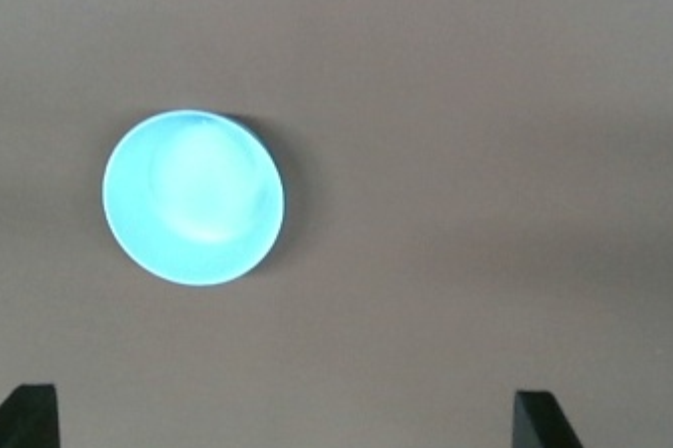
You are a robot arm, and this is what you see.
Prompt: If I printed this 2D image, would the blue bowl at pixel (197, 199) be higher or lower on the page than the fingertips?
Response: higher

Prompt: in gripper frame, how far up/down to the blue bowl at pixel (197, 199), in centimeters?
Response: down 3.5 centimeters

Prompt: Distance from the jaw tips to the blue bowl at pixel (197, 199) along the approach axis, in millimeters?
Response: 381 millimeters

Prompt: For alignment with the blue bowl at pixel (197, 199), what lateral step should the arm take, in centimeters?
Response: left 8.8 centimeters

